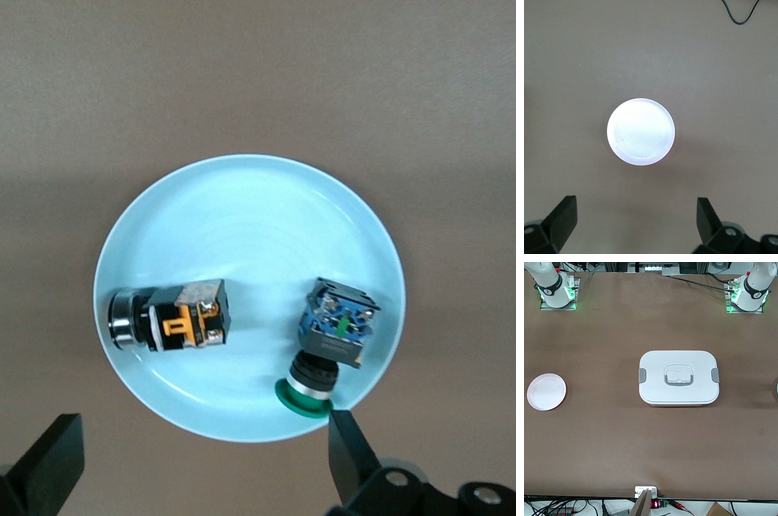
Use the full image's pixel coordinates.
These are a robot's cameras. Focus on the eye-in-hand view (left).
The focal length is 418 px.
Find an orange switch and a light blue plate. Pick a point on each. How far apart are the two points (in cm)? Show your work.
Orange switch: pixel (175, 318), depth ≈ 23.5 cm
Light blue plate: pixel (242, 219), depth ≈ 25.1 cm
Offset in the image plane ≈ 6.9 cm
Depth offset = 25.1 - 23.5 = 1.6 cm
Straight-line distance = √(offset in the image plane² + depth offset²) = √(6.9² + 1.6²) = 7.1 cm
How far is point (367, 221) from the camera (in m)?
0.236
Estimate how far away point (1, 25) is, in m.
0.225
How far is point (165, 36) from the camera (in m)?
0.224
